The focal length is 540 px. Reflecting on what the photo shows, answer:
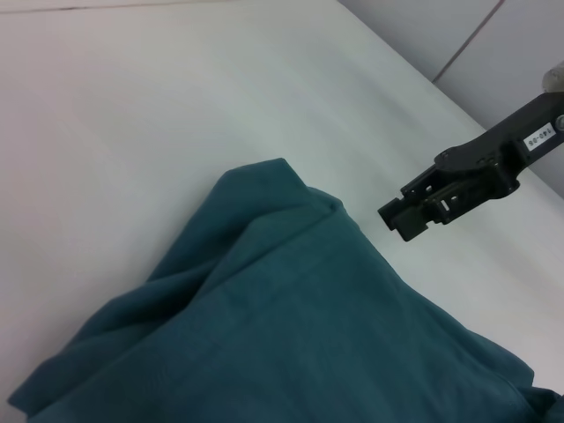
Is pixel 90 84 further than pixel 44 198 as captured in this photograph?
Yes

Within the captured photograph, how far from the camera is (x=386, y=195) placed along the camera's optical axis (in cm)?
49.4

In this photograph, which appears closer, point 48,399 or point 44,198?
point 48,399

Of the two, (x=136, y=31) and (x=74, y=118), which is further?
(x=136, y=31)

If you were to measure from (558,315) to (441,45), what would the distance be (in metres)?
0.449

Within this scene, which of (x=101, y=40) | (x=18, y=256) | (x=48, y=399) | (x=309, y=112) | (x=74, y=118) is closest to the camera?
(x=48, y=399)

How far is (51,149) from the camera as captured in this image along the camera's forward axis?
330 millimetres

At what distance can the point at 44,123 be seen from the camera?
34.3 centimetres

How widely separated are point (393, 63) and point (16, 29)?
505mm

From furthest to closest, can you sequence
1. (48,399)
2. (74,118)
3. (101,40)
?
1. (101,40)
2. (74,118)
3. (48,399)

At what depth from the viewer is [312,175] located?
454 millimetres

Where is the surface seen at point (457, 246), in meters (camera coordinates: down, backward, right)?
(0.028, -0.496, 0.167)

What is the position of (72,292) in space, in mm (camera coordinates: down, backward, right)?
(39, -273, -103)

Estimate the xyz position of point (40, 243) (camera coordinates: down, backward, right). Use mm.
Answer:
(15, -283, -123)

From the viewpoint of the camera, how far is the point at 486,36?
75.5 cm

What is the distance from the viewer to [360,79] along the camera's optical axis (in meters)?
0.652

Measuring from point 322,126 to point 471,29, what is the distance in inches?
14.76

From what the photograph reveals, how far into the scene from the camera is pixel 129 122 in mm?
383

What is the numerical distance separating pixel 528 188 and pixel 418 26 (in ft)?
0.964

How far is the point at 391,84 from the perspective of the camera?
69.2cm

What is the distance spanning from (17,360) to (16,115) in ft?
0.547

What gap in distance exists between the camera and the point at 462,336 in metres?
0.364

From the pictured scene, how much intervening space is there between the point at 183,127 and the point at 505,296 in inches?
12.36
